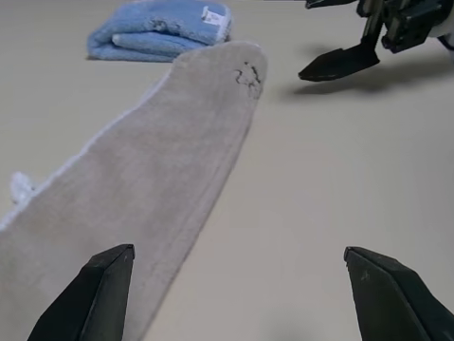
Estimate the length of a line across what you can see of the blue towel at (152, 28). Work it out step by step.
True span ≈ 17.0 cm
Opposite edges: (98, 28), (229, 28)
Span in pixels = 229 - 98 = 131 px
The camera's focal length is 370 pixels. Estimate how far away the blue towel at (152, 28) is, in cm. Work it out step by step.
Distance from the camera = focal length × true span / span in pixels = 370 × 17.0 / 131 = 48.0 cm
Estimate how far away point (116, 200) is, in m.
0.24
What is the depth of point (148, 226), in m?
0.23
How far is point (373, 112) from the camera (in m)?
0.34
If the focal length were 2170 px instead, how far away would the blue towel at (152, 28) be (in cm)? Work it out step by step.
Distance from the camera = focal length × true span / span in pixels = 2170 × 17.0 / 131 = 281.6 cm
